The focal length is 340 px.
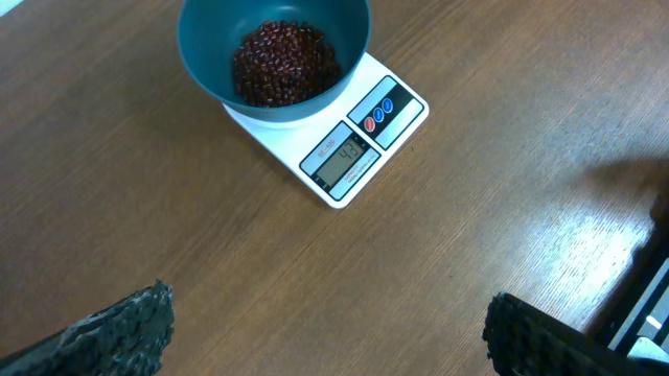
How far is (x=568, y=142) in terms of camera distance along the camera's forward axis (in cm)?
36.9

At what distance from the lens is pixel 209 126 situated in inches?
15.01

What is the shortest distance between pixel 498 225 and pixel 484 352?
0.406 ft

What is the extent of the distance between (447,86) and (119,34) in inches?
15.90

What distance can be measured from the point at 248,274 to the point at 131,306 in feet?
0.887

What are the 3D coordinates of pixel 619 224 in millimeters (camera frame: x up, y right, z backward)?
(-37, 293, -346)

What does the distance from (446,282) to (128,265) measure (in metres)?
0.322

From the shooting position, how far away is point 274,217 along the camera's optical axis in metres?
0.353

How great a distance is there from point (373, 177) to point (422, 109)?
0.091 meters

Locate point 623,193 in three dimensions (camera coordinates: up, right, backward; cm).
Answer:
(-0.5, 30.4, -35.4)

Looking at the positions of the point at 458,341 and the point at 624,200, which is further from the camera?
the point at 624,200

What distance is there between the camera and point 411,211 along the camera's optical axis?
1.157ft

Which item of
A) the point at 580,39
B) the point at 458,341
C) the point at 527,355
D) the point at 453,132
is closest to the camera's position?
the point at 527,355

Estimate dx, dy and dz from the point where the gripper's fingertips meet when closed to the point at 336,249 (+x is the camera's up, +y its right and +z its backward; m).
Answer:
(-0.027, 0.002, -0.249)

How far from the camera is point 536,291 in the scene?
13.00 inches

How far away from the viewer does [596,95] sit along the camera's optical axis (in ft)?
1.256

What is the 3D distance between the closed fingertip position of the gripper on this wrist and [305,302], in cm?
25.0

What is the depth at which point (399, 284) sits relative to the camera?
334 millimetres

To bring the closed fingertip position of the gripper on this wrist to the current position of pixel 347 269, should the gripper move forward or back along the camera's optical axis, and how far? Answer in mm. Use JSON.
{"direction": "forward", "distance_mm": 243}

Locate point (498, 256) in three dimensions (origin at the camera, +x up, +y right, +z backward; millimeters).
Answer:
(-68, 164, -339)

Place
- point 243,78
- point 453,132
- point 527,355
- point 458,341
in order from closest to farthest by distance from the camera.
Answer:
point 527,355
point 458,341
point 243,78
point 453,132

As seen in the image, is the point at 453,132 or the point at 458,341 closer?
the point at 458,341

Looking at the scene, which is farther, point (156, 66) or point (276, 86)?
point (156, 66)

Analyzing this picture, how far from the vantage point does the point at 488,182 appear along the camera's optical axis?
0.359 m

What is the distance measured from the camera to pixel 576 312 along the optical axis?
32.5 centimetres

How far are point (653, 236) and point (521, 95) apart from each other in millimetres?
196

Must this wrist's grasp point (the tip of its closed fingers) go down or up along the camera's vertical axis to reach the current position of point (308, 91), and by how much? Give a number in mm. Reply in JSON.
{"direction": "up", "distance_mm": 132}
